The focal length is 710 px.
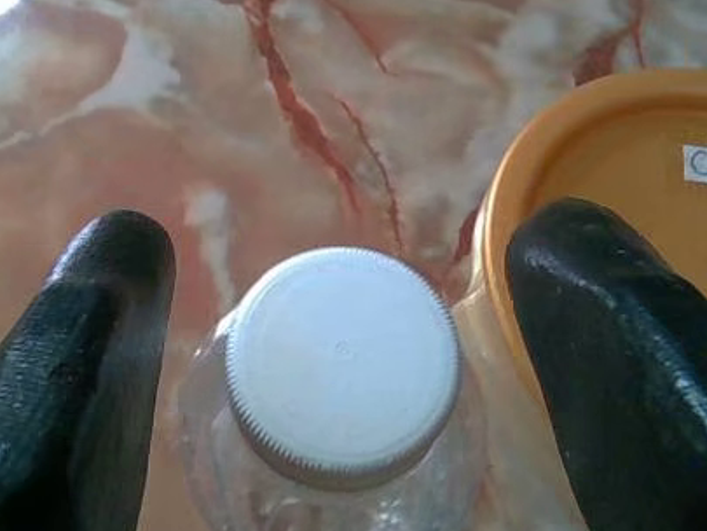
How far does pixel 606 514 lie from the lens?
0.083 metres

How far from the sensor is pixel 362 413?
0.080 metres

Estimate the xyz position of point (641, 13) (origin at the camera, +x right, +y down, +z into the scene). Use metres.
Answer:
(0.120, -0.106, 0.296)

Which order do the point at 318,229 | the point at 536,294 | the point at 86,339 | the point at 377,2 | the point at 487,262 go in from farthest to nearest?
the point at 377,2 → the point at 318,229 → the point at 487,262 → the point at 536,294 → the point at 86,339

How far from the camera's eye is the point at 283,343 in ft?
0.271

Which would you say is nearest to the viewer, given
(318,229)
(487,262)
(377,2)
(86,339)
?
(86,339)

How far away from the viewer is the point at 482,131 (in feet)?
0.860

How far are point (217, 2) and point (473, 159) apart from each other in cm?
12.3

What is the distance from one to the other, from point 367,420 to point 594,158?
0.461 feet

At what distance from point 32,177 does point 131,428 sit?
7.22 inches

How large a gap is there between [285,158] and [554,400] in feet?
0.558

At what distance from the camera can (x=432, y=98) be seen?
26.7 centimetres

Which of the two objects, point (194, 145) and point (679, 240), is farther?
point (194, 145)

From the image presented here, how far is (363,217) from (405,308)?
0.158 metres

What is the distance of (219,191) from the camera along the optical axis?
24.0cm

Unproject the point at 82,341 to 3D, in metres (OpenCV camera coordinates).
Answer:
(-0.027, 0.008, 0.069)

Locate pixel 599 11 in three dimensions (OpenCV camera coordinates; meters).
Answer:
(0.102, -0.106, 0.294)

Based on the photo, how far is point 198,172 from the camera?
0.243m

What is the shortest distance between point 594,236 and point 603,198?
10.7 cm

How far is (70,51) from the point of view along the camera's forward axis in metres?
0.261

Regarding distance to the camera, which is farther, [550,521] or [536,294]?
[550,521]

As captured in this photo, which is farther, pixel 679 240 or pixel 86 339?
pixel 679 240

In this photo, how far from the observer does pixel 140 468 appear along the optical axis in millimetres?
89
